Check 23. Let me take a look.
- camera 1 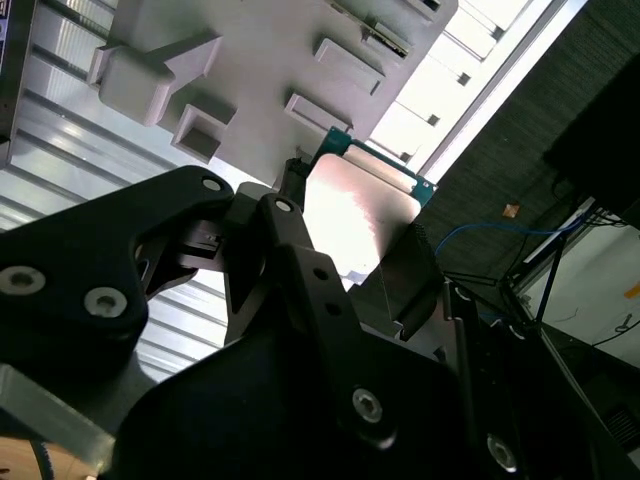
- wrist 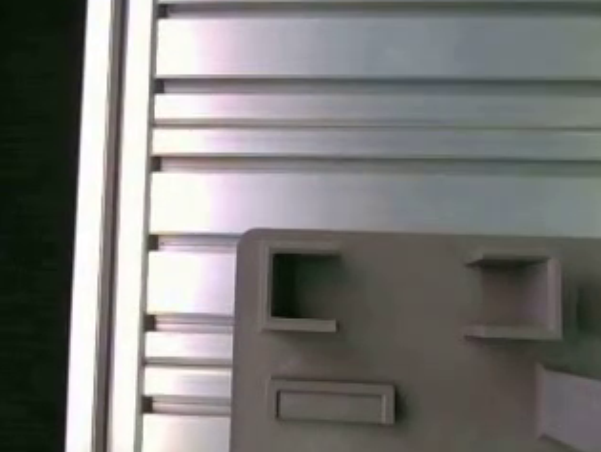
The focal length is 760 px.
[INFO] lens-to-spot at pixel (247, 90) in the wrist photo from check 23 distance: 14.7in.
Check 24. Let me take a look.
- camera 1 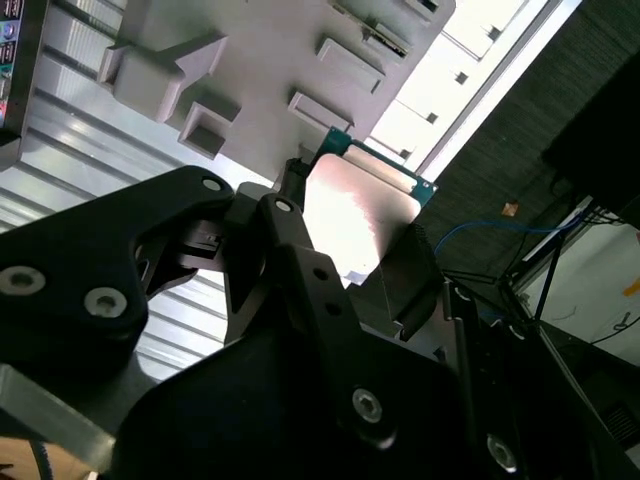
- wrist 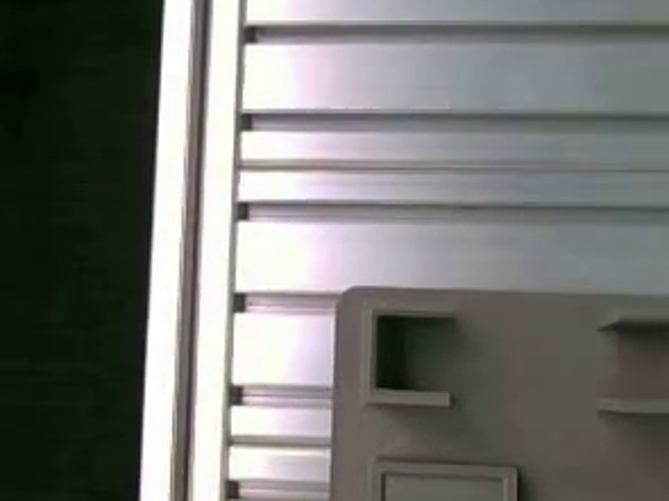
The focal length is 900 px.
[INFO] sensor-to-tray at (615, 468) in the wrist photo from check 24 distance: 13.8in.
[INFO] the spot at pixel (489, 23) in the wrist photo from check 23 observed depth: 14.8in.
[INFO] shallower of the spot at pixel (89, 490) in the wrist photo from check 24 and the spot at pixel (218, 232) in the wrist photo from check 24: The spot at pixel (218, 232) in the wrist photo from check 24.
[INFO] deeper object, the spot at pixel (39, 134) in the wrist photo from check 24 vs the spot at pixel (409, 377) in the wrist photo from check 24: The spot at pixel (39, 134) in the wrist photo from check 24.
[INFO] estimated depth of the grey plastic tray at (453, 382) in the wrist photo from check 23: 13.9in.
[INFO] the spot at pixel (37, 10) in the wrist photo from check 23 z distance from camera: 45.0in.
